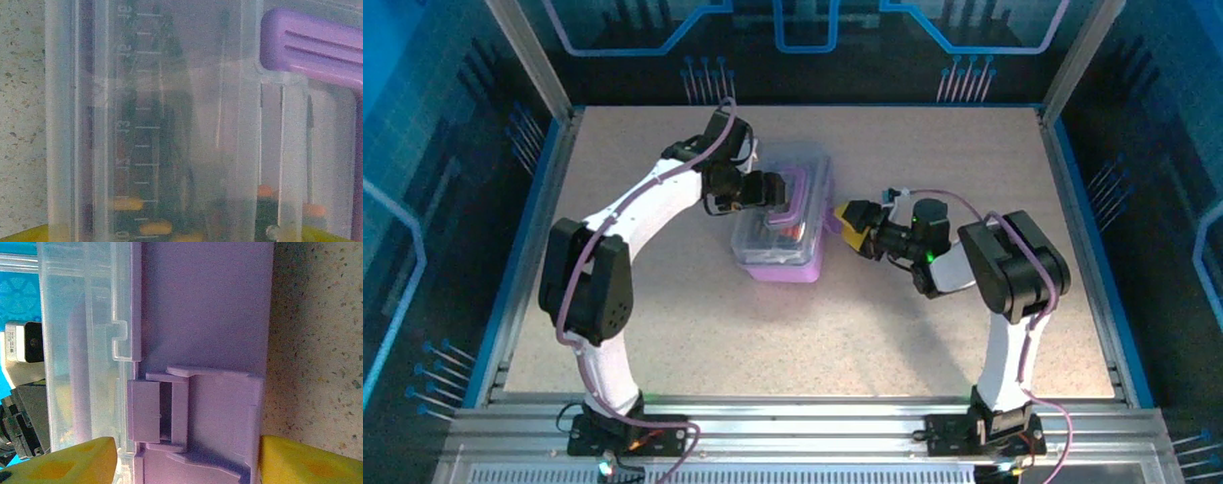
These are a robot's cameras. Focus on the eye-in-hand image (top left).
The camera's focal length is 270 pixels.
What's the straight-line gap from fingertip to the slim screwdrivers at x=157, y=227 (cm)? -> 0.8 centimeters.
